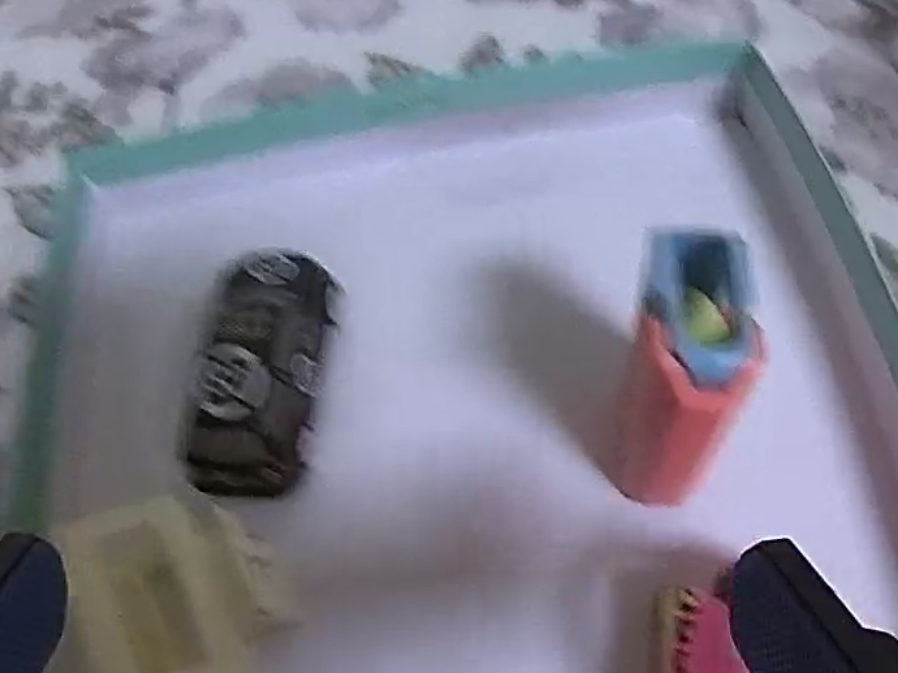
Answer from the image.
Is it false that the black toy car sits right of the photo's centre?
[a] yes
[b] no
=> a
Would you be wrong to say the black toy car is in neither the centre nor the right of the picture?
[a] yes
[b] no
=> b
